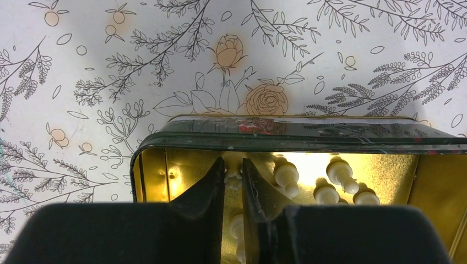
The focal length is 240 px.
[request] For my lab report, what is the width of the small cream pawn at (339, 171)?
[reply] 0.5in
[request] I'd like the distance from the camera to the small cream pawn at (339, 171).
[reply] 5.9in
